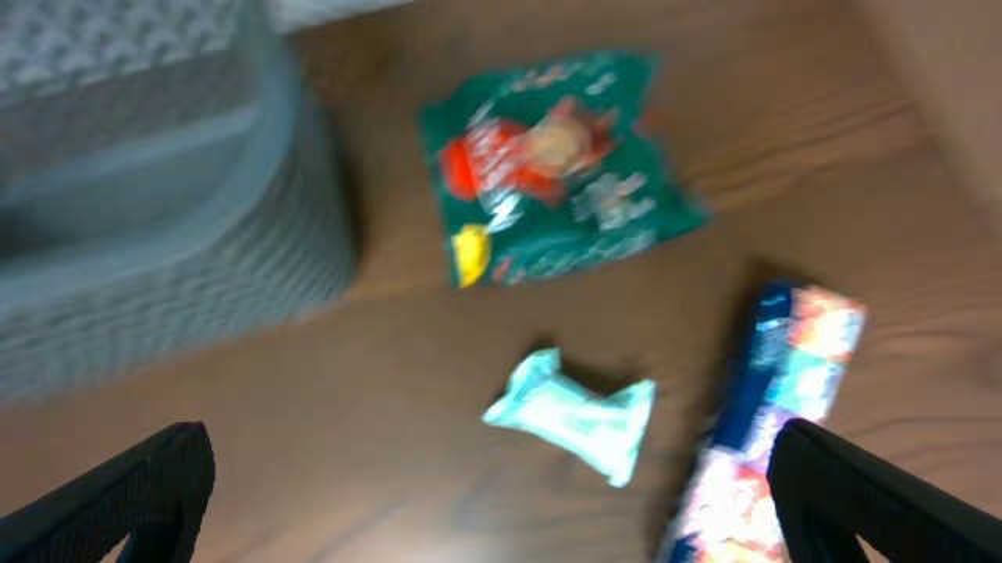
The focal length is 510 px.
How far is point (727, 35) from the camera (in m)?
0.558
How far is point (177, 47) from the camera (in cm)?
44.7
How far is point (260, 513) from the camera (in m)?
0.449
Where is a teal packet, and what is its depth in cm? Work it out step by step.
Location: (572, 415)
Endpoints: (511, 372), (642, 438)
Apparent size = √((642 - 511)² + (438 - 372)²) = 147 px
Real size ≈ 12.1 cm
Distance from the camera = focal length · real size / apparent size = 510 · 12.1 / 147 = 42.0 cm
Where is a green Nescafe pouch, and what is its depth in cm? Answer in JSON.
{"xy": [547, 164], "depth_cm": 45.3}
